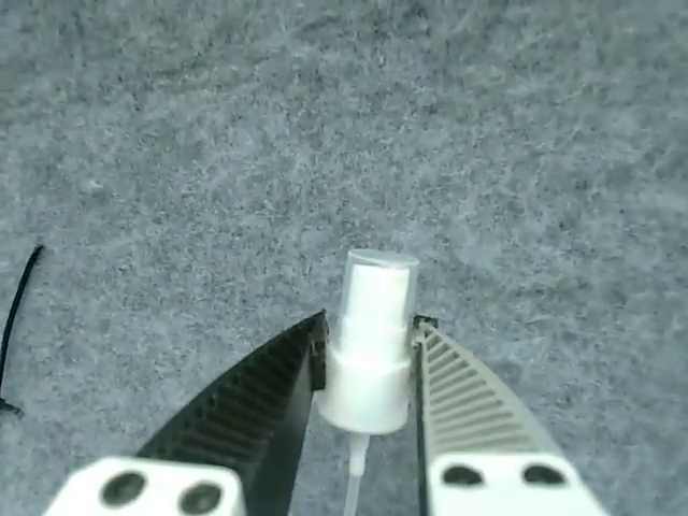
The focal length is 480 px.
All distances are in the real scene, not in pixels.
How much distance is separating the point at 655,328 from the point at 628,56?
0.076m

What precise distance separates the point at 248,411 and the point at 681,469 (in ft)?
0.442

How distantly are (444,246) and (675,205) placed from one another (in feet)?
0.208

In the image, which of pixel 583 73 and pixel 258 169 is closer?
pixel 583 73

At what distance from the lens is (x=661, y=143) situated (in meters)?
0.133

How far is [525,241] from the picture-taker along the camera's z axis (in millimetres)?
145

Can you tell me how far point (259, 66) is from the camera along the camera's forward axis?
15.6 cm

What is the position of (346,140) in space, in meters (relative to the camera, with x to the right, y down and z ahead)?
(0.001, -0.037, 0.153)

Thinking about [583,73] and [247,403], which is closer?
[247,403]

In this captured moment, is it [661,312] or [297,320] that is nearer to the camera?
[661,312]

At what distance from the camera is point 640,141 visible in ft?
0.439

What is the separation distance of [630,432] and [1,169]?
0.784ft

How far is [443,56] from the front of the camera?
0.465 ft

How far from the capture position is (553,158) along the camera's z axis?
0.140 meters

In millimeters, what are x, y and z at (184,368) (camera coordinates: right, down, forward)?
(-60, 41, 182)

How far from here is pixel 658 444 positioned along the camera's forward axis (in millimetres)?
146

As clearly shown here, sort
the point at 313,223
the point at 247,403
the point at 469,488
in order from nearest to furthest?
the point at 469,488, the point at 247,403, the point at 313,223

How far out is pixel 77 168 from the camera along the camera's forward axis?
17.9 centimetres

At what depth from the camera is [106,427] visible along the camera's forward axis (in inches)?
7.74

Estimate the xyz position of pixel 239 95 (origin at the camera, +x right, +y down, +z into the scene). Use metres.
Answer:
(-0.034, -0.053, 0.159)

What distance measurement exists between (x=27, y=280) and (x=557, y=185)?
197 mm

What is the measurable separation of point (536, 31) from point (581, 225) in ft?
0.182

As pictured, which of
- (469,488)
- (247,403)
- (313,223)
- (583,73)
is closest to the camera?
(469,488)
